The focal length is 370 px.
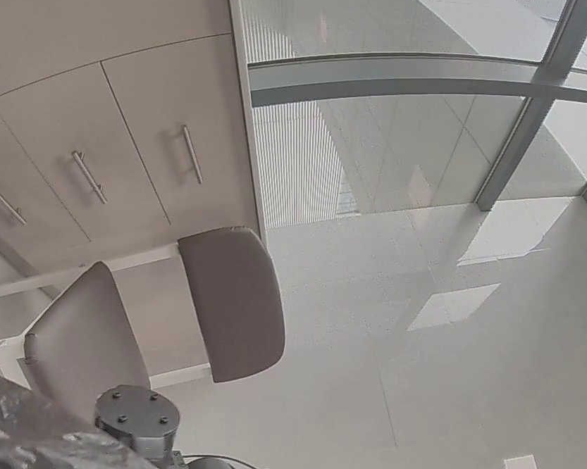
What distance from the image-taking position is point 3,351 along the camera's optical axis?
41.6 centimetres

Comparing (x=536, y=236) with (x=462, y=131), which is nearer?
(x=462, y=131)

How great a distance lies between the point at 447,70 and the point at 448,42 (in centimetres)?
11.6

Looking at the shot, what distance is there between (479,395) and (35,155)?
5.632ft

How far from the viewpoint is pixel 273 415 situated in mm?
1313

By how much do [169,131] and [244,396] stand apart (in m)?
1.092

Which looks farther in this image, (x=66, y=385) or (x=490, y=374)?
(x=490, y=374)

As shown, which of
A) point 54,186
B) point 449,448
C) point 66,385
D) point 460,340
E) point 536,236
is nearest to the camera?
point 66,385

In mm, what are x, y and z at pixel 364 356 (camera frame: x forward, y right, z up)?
(1469, 308, -508)

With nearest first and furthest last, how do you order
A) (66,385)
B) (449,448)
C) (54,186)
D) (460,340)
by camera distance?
(66,385) < (54,186) < (449,448) < (460,340)

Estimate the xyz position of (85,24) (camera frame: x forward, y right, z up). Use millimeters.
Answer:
(493, -313, 344)

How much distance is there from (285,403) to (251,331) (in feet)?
2.183

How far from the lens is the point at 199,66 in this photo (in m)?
0.603

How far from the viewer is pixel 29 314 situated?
972mm

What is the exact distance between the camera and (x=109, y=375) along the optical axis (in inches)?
23.47

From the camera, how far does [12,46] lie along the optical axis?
1.559 ft

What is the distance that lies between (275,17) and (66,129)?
77.8 cm

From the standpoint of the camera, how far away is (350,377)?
1.414 meters

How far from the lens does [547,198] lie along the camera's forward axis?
6.777 feet

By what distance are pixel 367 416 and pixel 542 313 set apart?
105.3 centimetres

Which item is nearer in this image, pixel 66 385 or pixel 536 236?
pixel 66 385

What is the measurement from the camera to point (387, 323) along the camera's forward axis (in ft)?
5.137

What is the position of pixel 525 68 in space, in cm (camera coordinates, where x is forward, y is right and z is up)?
(129.2, 91.2, 69.3)
